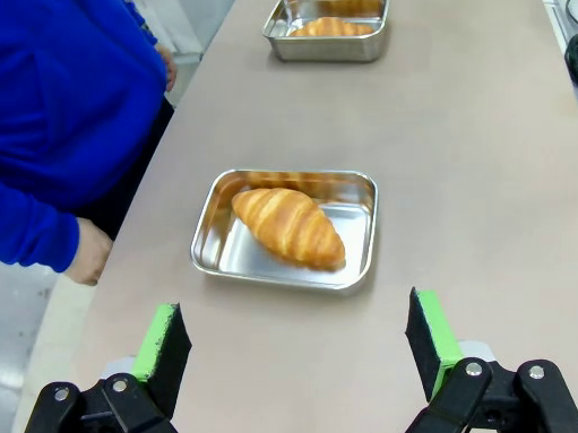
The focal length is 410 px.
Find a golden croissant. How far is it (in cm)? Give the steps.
Position in the image: (283, 217)
Edges: (254, 189), (334, 268)
Size in the image = √((334 - 254)² + (268 - 189)²) = 112 px
Real size ≈ 12.4 cm
Distance = focal length × real size / size in the image = 410 × 12.4 / 112 = 45.4 cm
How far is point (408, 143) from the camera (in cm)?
48.9
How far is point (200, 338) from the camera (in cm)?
41.6
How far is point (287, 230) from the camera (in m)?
0.42
